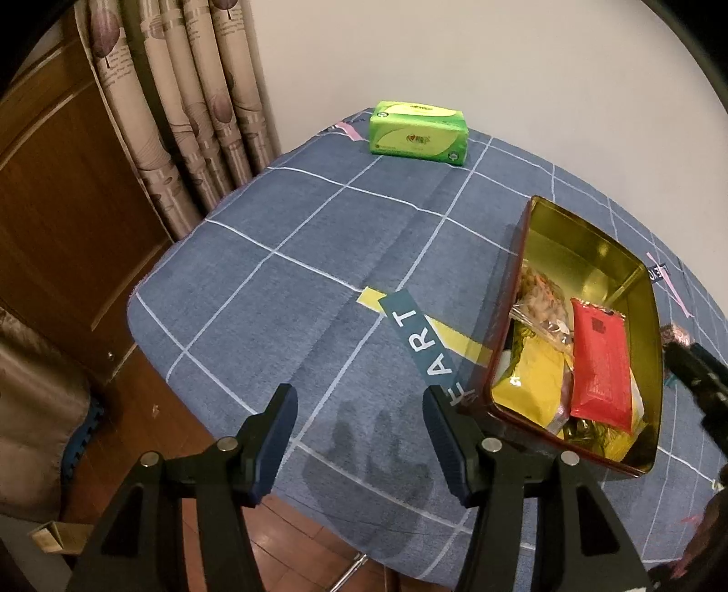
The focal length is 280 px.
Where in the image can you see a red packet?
(601, 364)

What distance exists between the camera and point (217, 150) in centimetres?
58.8

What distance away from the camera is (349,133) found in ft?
1.270

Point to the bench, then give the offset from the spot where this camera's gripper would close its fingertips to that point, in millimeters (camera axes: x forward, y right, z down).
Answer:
(282, 273), offset (111, -68, -71)

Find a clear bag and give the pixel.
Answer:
(542, 296)

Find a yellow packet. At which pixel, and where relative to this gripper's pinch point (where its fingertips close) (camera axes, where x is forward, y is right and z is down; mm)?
(533, 387), offset (12, 106, 10)

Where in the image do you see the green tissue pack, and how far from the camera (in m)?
[417, 132], 0.305 m

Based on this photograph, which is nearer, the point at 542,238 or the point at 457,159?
the point at 542,238

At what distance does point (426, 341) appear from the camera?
0.672ft

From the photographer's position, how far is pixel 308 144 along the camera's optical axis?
0.377m

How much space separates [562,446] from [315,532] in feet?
2.196

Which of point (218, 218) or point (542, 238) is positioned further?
point (218, 218)

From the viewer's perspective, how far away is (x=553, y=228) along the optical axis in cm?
24.7

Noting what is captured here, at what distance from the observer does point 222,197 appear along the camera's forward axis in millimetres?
678

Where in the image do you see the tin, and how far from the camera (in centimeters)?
[592,255], 23.5 centimeters

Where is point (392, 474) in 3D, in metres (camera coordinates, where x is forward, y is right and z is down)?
(0.157, 0.022, 0.103)

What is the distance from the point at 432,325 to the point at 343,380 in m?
0.080

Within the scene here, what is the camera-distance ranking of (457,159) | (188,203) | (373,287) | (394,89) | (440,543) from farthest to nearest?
(188,203) > (394,89) > (457,159) > (373,287) > (440,543)

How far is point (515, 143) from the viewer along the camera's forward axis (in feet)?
1.258

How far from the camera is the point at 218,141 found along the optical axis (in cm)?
57.7

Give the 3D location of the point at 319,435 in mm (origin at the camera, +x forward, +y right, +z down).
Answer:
(171, -26, 80)

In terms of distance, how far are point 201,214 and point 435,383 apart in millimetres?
776

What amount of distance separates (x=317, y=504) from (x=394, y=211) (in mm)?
273
